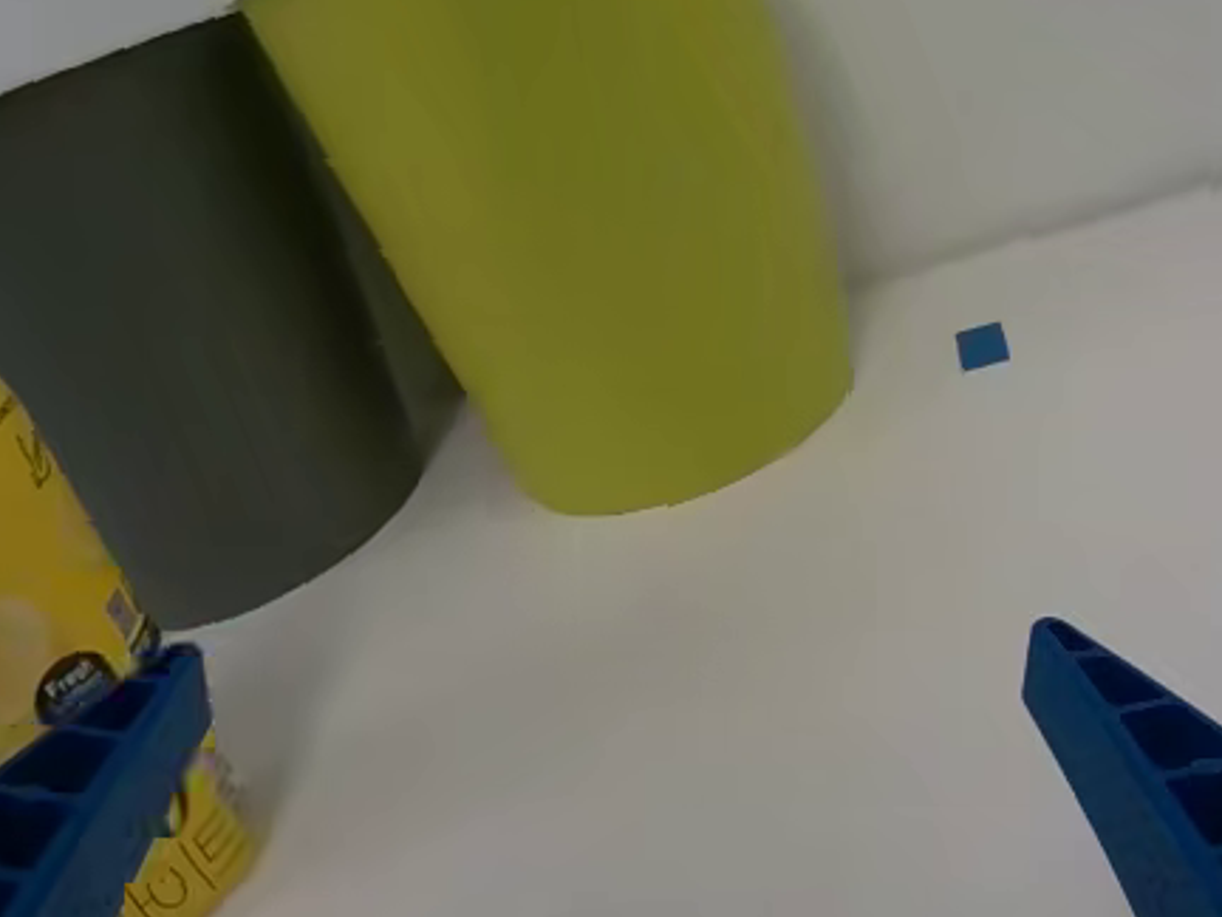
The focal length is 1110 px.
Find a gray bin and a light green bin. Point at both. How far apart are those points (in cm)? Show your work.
Gray bin: at (182, 315), depth: about 42.8 cm
Light green bin: at (581, 213), depth: about 37.8 cm
Gap across the image: about 15.9 cm
Depth gap = 42.8 - 37.8 = 5.0 cm
Straight-line distance = sqrt(gap across the image^2 + depth gap^2) = sqrt(15.9^2 + 5.0^2) = 16.7 cm
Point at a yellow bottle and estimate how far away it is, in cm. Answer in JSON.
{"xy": [41, 624], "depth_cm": 27.6}
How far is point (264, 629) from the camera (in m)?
0.452
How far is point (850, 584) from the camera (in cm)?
34.2
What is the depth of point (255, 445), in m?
0.456
